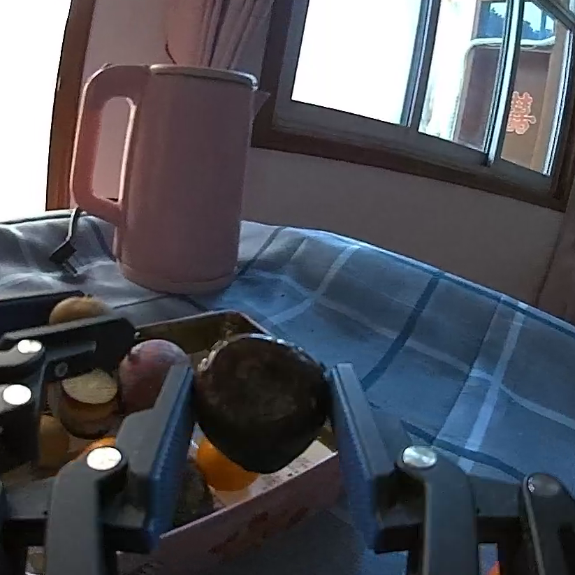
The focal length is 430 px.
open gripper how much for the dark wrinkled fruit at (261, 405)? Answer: 3.7cm.
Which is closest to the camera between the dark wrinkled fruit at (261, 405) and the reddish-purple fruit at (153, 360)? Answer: The dark wrinkled fruit.
